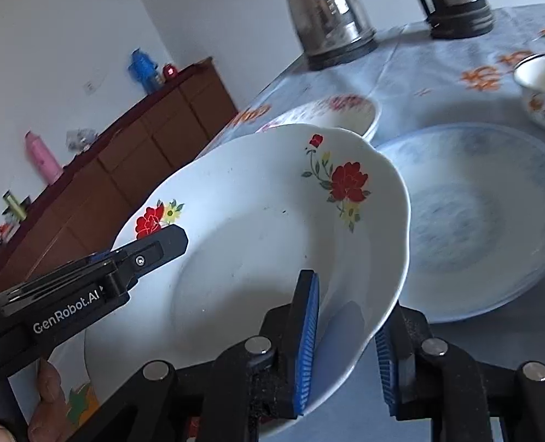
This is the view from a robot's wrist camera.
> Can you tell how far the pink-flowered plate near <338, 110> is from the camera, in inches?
15.6in
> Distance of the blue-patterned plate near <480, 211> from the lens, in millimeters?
198mm
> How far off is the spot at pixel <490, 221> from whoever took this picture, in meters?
0.188m
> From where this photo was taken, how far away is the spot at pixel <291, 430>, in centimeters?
16.4cm
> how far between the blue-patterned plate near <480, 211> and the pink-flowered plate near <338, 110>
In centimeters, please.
24.6cm
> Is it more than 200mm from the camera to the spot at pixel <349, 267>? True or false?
false
